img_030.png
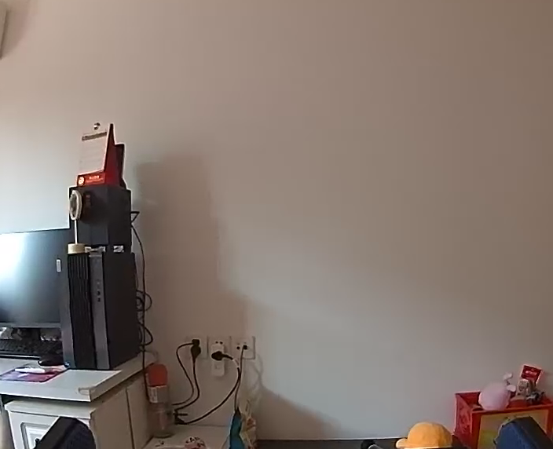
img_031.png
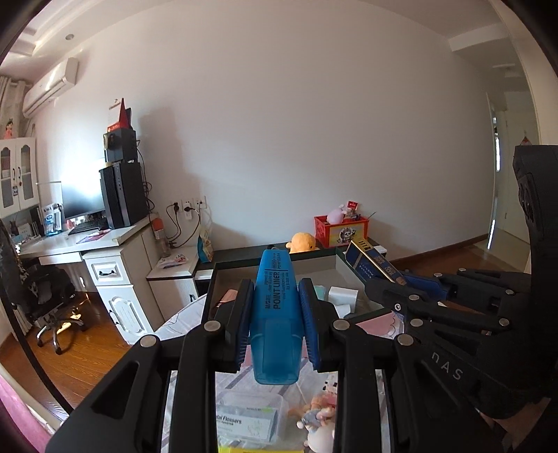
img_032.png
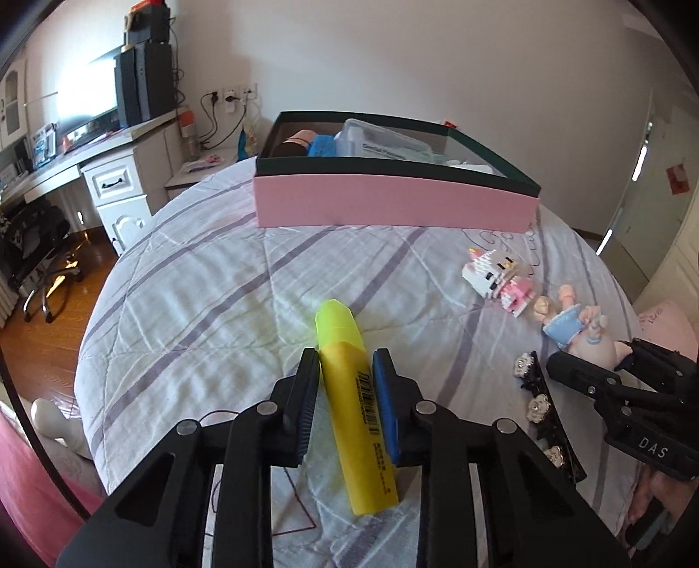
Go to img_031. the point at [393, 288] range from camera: 0.4 feet.
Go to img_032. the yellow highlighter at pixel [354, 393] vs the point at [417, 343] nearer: The yellow highlighter at pixel [354, 393].
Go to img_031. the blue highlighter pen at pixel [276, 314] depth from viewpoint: 0.3 feet.
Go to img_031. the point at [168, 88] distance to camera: 3.7 feet.
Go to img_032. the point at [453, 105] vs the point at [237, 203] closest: The point at [237, 203].
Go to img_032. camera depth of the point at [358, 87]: 3.5 feet.
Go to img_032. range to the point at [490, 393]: 0.4 feet.
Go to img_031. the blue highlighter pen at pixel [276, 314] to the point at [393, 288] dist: 0.3 feet.
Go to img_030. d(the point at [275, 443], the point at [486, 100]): 4.9 feet.
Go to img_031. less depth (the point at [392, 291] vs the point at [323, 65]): The point at [392, 291].
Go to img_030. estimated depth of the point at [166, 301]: 5.7 feet.
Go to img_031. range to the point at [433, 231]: 5.7 feet.
